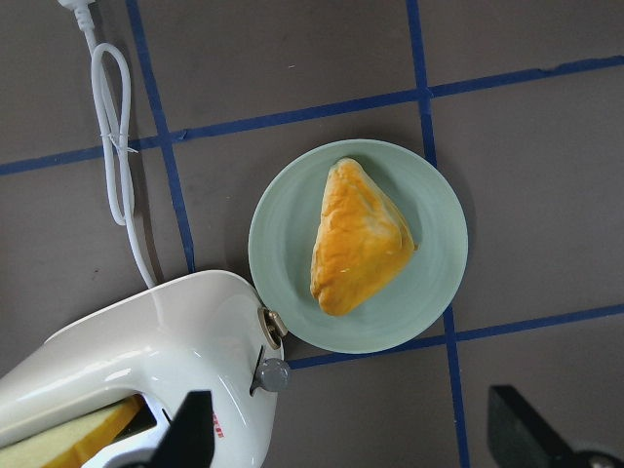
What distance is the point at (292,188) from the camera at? Roughly 0.41 metres.
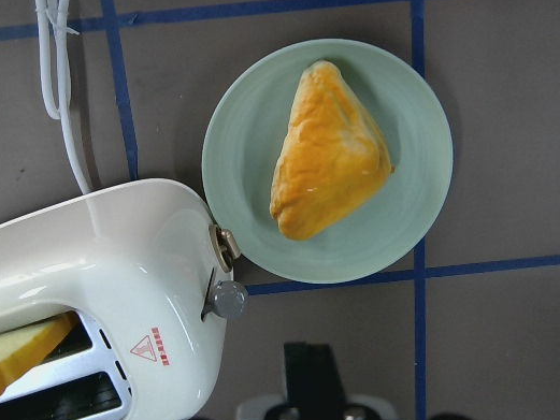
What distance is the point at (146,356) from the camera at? Roughly 0.28 metres.
